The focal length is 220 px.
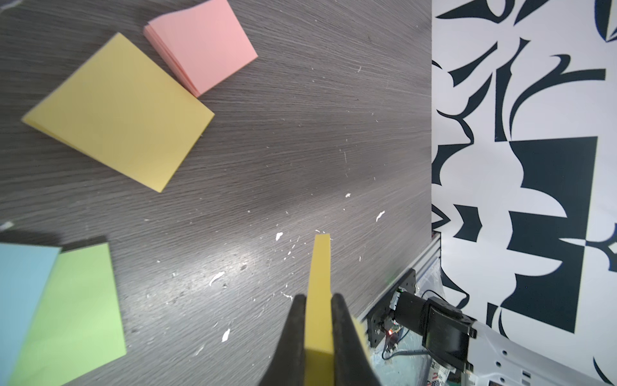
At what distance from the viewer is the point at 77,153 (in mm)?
141

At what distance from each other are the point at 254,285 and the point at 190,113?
0.563 feet

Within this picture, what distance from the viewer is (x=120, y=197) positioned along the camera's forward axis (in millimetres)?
156

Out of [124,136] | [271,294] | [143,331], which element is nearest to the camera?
[124,136]

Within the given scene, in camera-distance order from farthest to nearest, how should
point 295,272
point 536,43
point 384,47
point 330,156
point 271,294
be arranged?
point 536,43 → point 384,47 → point 330,156 → point 295,272 → point 271,294

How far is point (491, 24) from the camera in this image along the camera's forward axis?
52.6 centimetres

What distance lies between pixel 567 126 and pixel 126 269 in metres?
0.774

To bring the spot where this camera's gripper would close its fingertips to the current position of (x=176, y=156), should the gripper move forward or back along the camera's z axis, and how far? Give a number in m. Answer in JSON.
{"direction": "forward", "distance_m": 0.074}

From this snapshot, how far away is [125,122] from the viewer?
0.148 m

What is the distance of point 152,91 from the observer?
157 mm

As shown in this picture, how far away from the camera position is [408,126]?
0.483 metres

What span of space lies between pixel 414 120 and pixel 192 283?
51.4 cm

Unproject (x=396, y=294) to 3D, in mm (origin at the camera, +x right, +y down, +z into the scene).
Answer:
(172, 213, 453)

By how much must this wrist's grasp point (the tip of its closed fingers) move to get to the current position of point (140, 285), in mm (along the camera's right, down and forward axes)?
(-135, 22, 71)

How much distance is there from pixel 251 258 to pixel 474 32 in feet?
2.373

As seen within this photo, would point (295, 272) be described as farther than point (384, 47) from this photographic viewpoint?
No

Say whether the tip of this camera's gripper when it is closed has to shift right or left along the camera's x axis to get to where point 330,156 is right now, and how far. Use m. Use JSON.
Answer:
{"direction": "right", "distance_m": 0.024}

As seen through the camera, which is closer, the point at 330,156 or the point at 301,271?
the point at 301,271

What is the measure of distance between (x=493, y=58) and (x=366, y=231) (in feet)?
1.745

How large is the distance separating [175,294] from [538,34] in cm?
78.9

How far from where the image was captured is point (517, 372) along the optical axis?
0.974 feet

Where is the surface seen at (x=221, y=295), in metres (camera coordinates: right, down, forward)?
(-0.091, 0.101, 0.212)

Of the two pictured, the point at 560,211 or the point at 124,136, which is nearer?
the point at 124,136

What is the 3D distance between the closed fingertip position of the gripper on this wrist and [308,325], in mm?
23

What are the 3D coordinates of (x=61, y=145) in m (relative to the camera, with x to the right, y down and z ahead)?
(-0.160, -0.024, 0.136)

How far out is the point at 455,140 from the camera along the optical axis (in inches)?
24.43

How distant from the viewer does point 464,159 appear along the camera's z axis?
24.09 inches
